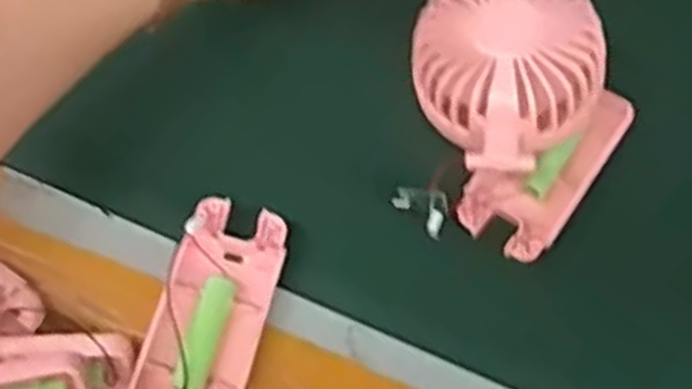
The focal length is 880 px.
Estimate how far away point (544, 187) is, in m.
0.413
